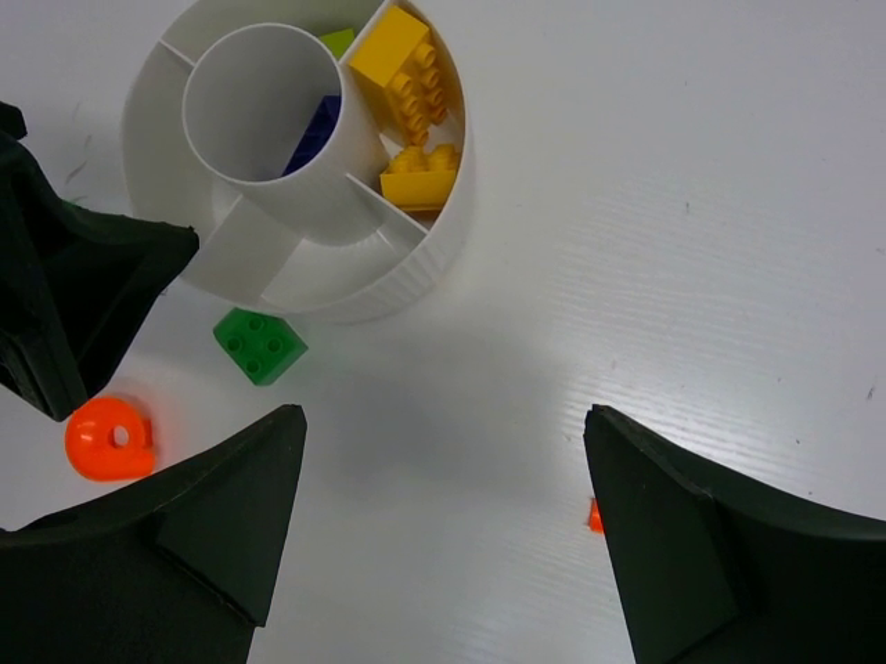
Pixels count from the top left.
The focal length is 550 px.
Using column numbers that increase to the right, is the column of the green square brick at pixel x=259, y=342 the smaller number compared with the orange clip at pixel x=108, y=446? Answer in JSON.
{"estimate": "no"}

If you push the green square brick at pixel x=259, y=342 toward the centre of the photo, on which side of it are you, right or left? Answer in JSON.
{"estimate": "left"}

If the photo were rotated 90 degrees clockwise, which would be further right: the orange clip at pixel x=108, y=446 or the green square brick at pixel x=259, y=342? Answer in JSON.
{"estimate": "the green square brick"}

